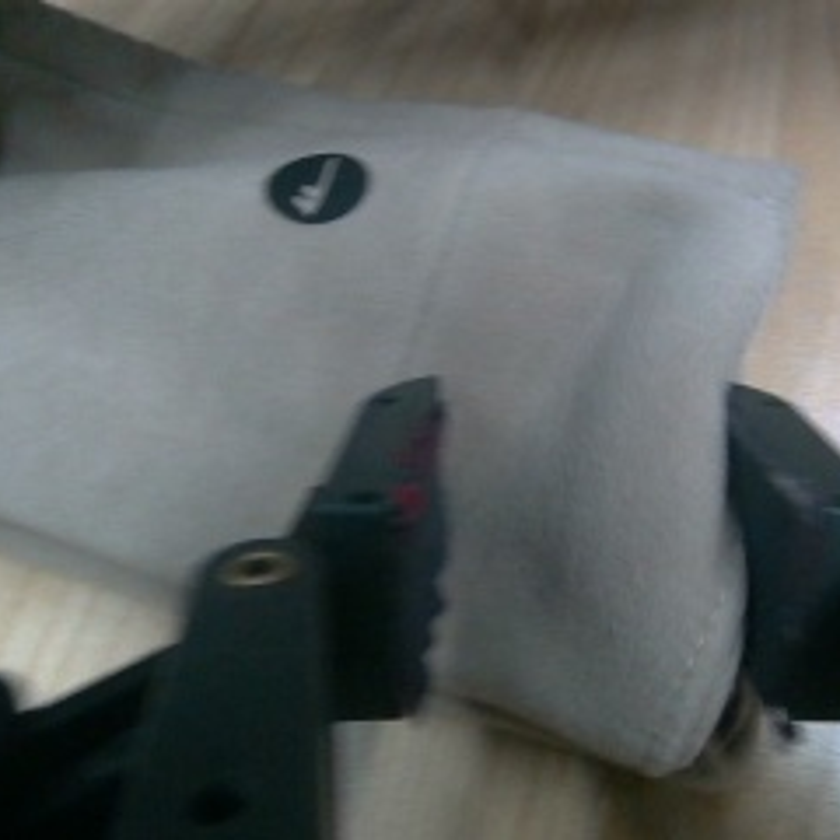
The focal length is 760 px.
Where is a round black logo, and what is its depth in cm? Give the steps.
Pixel: (316, 183)
Edge pixels: (267, 189), (365, 189)
Apparent span = 365 - 267 = 98 px
True span ~ 1.7 cm
Depth = focal length * true span / apparent span = 760 * 1.7 / 98 = 13.2 cm
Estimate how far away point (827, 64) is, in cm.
14.6
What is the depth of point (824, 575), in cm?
7.0
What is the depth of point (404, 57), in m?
0.16
